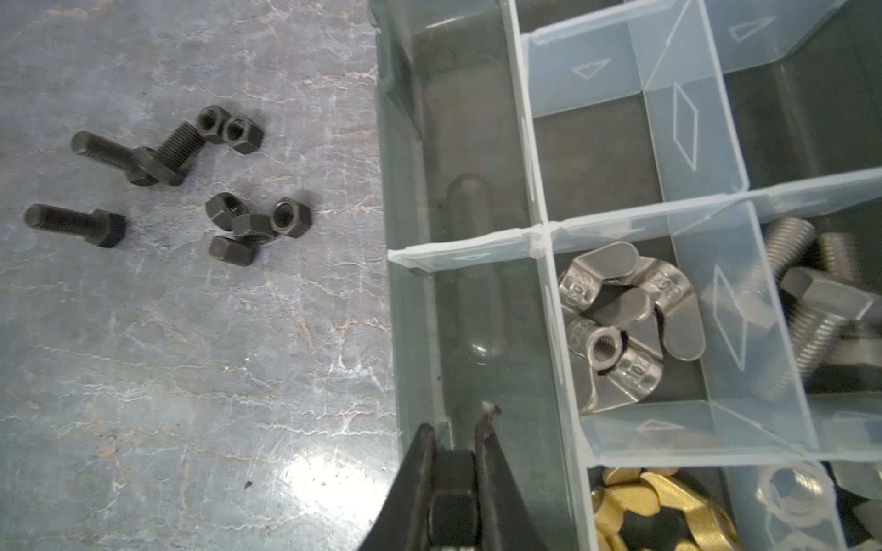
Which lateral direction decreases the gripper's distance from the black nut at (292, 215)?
Left

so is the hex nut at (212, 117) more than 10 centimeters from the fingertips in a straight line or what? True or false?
True

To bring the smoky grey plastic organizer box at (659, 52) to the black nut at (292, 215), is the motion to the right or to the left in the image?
Left

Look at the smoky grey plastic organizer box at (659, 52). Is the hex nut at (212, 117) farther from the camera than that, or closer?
Farther

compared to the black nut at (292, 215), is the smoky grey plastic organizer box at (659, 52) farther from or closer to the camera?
Closer

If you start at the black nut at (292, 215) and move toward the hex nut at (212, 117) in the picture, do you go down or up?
Up

